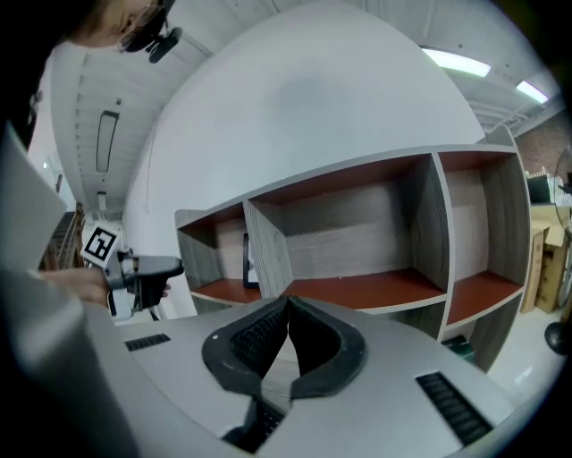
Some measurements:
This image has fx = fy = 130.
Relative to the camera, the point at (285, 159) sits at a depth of 13.6 inches.
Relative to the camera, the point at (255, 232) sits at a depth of 9.6 inches.
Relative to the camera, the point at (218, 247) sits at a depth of 18.5 inches.
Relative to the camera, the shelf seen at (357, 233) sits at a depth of 11.1 inches.
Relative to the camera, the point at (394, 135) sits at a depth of 9.1 inches.
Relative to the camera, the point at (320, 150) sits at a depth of 12.1 inches.
